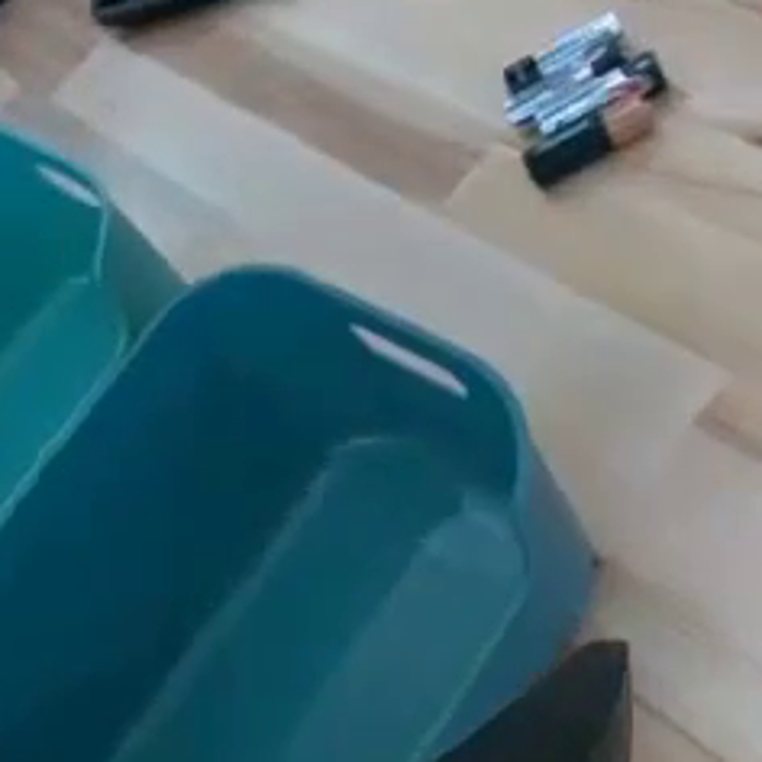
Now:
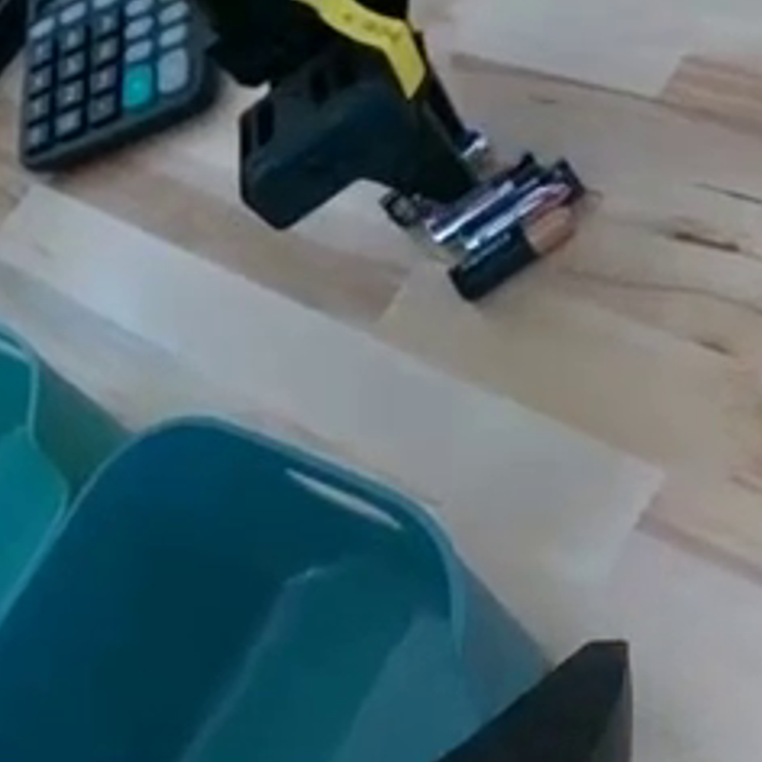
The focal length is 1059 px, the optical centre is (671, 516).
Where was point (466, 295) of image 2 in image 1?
[538, 181]
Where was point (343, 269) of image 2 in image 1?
[414, 146]
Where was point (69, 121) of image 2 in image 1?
out of view
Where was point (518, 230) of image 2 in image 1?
[596, 121]
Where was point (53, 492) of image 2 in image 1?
[110, 340]
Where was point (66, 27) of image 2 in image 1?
out of view
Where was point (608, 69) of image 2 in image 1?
out of view
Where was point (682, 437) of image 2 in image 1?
[748, 340]
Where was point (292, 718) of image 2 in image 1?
[331, 581]
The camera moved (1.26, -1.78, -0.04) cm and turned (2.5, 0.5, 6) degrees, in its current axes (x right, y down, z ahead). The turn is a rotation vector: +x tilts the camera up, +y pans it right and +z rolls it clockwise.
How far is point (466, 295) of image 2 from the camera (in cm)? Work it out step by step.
Match in image 1: (538, 181)
Lens distortion: small
Corrected for the turn = (538, 181) rotated by (-2.5, -0.5, -6) degrees = (499, 247)
Shift in y = 247 − 295 = -48 px
Pixels from centre = 247 − 516 = -269 px
Depth = (focal length × move down − pixels from centre × move ahead) ÷ shift = (1059 × (-1.78) − (-269) × (-0.04)) ÷ (-48) = (-1885.02 − 10.76) ÷ (-48) = -1895.78 ÷ (-48) = 39.5 cm
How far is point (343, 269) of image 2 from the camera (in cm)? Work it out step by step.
Match in image 1: (414, 146)
Lens distortion: small
Corrected for the turn = (414, 146) rotated by (-2.5, -0.5, -6) degrees = (373, 225)
Shift in y = 225 − 269 = -44 px
Pixels from centre = 225 − 516 = -291 px
Depth = (focal length × move down − pixels from centre × move ahead) ÷ shift = (1059 × (-1.78) − (-291) × (-0.04)) ÷ (-44) = (-1885.02 − 11.64) ÷ (-44) = -1896.66 ÷ (-44) = 43.1 cm
